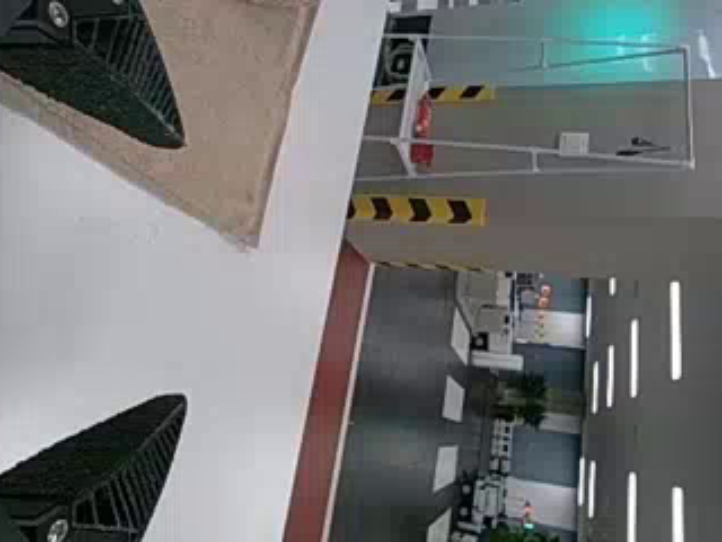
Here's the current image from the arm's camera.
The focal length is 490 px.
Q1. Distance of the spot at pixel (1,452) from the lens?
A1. Around 246 mm.

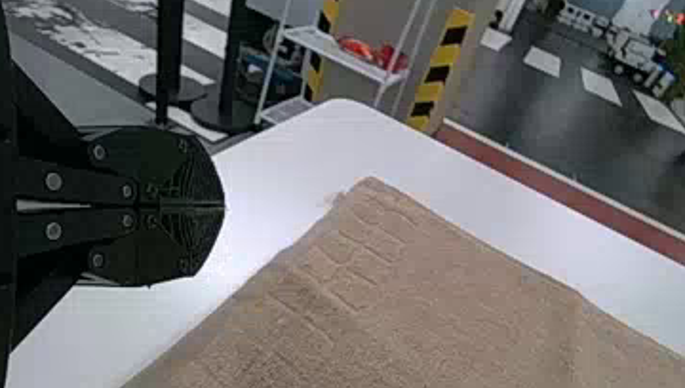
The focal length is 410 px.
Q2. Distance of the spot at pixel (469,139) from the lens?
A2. Around 2823 mm.

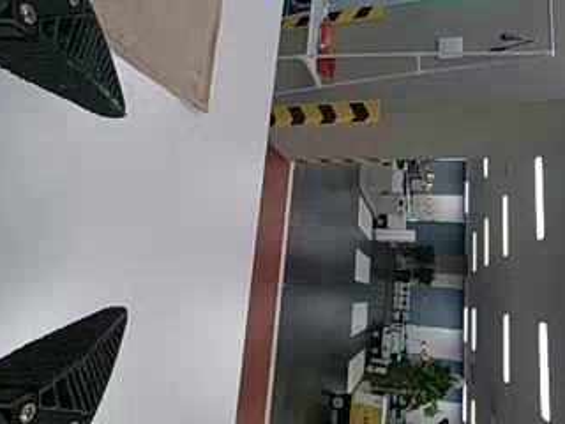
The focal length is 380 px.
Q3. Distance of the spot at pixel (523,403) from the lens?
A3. Around 6072 mm.

